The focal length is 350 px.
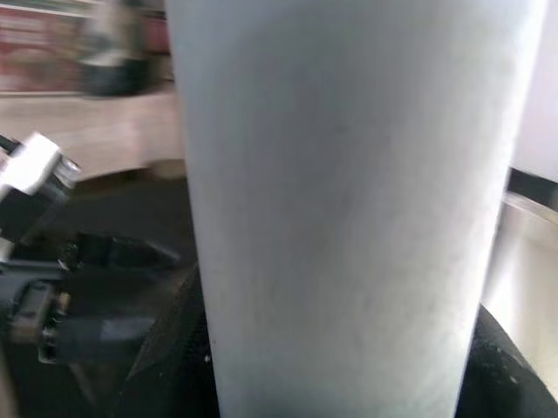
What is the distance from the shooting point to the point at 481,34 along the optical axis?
0.042m

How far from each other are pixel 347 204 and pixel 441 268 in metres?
0.019

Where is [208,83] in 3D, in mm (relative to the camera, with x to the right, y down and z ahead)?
(-10, -17, 48)

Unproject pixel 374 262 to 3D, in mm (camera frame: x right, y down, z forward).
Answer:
(13, 8, 50)

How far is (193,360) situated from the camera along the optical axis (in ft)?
0.199

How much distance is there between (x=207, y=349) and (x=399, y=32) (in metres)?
0.059

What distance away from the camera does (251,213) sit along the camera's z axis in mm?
50

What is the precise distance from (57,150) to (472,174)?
7.38 inches

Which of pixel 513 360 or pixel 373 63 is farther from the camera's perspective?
pixel 513 360

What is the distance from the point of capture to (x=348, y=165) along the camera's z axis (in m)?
0.045

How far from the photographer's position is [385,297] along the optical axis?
51 millimetres

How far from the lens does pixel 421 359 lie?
0.055 m

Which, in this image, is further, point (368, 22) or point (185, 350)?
point (185, 350)

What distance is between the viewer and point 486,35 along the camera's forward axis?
0.042 meters

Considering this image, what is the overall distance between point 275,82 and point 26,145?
0.573ft

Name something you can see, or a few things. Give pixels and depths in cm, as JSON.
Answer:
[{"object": "leg", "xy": [349, 217], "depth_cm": 4.7}]

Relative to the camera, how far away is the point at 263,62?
0.043 m
